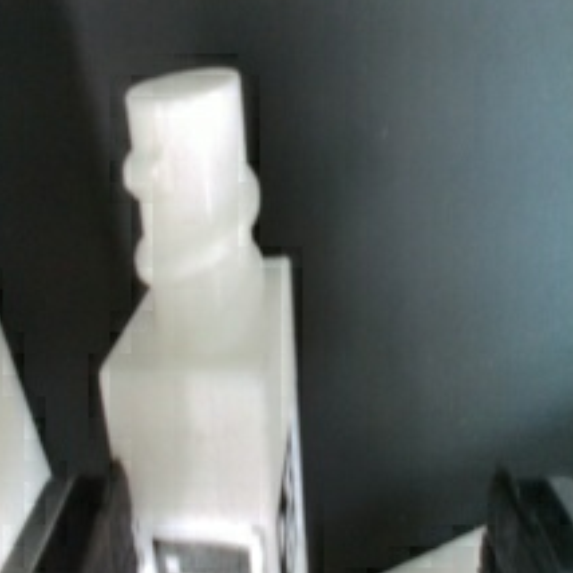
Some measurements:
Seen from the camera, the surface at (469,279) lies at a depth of 11.4 cm.
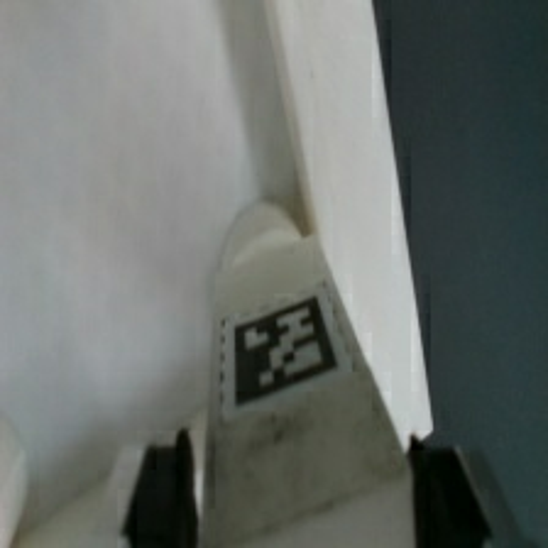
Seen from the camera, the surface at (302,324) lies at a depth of 8.9 cm.
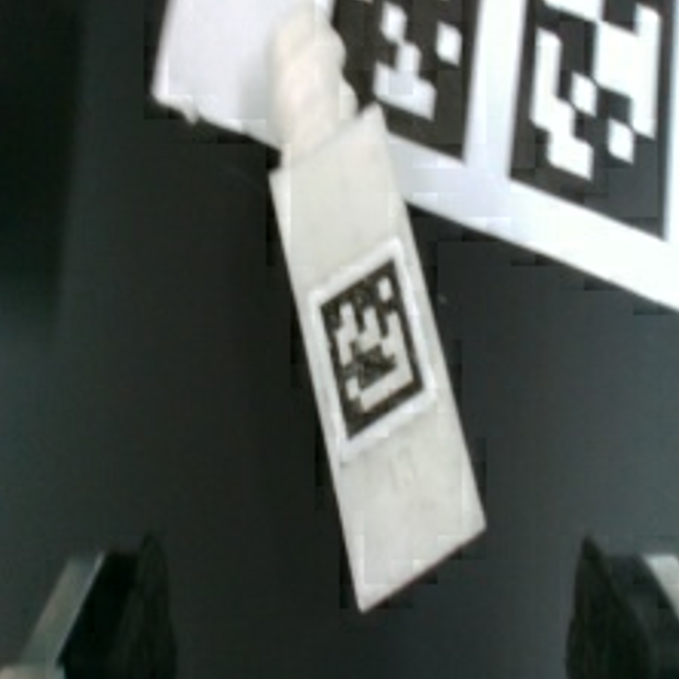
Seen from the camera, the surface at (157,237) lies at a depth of 15.2 cm.
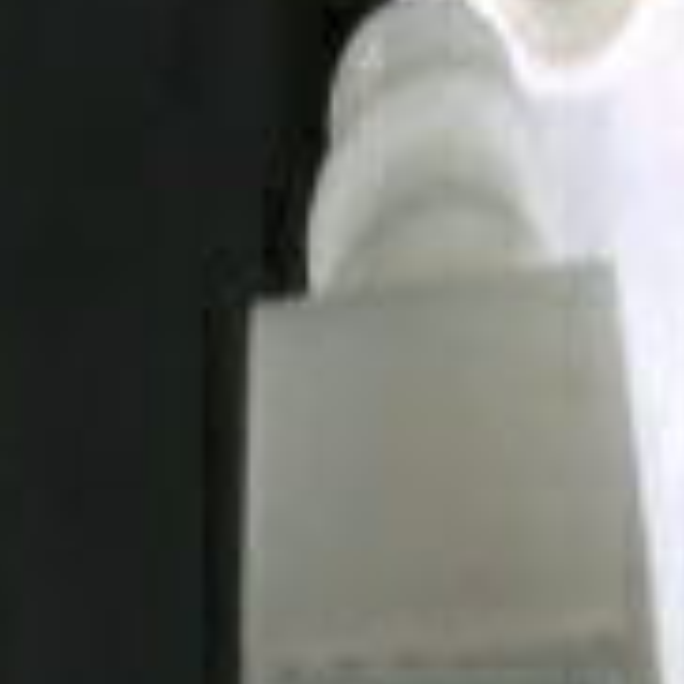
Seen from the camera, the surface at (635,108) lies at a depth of 20.0 cm.
